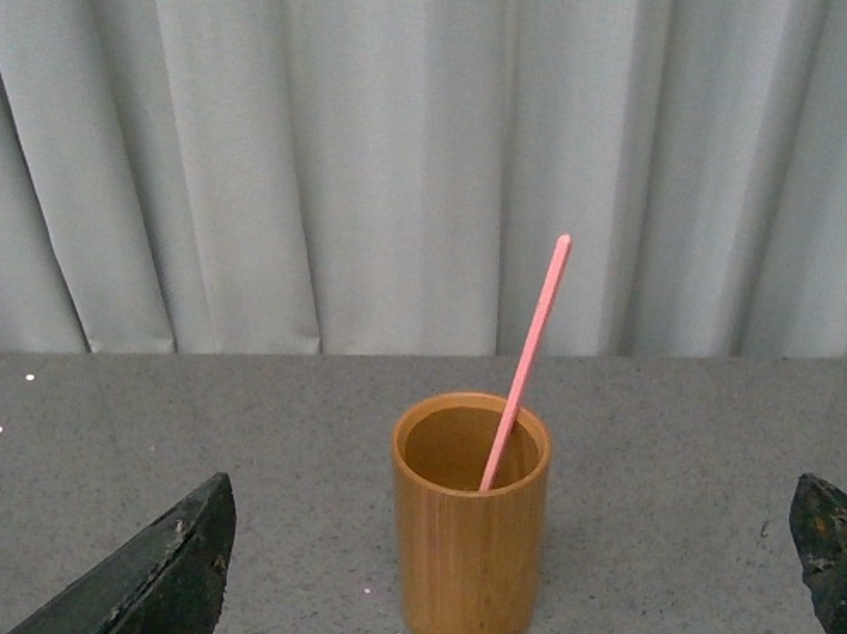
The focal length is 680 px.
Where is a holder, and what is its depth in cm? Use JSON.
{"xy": [472, 554], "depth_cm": 33.7}
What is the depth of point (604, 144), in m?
0.56
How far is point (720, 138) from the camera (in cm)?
58.0
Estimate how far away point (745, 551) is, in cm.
45.1
